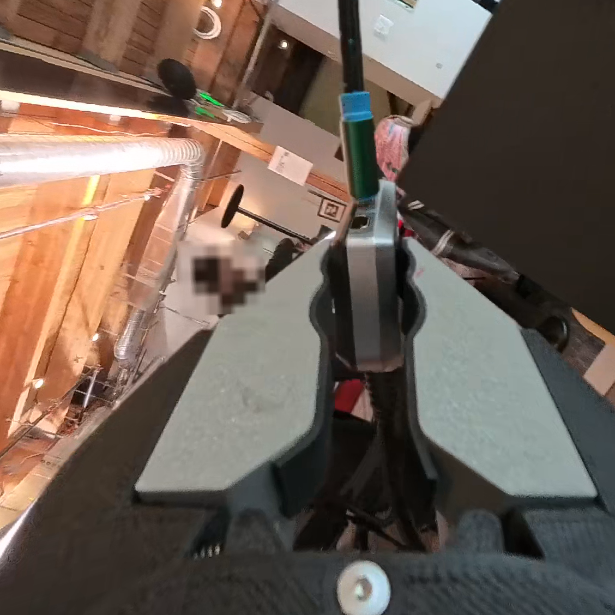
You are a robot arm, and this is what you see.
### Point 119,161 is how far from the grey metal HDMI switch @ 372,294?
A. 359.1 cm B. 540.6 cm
A

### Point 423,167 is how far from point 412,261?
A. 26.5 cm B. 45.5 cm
B

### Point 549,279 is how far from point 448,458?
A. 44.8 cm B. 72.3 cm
A

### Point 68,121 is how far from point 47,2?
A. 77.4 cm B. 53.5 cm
A

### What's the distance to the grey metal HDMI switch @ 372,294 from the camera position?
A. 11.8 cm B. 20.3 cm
A

